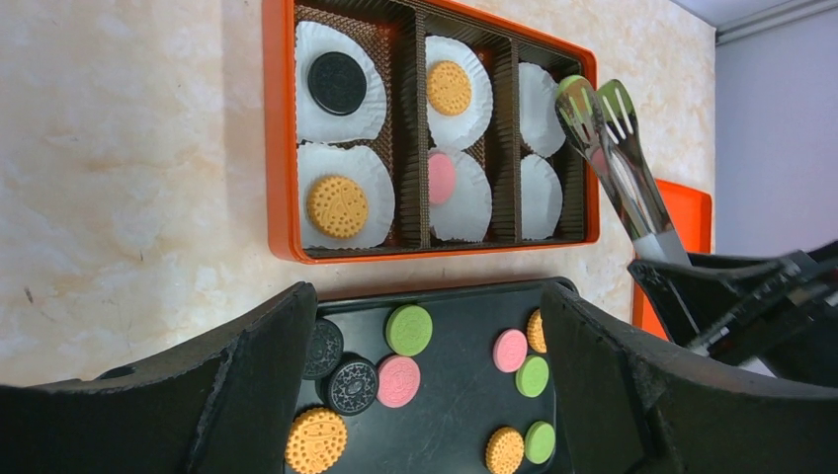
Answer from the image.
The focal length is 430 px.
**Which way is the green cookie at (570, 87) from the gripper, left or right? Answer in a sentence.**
I'd say right.

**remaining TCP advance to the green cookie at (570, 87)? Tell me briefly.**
10.4 inches or so.

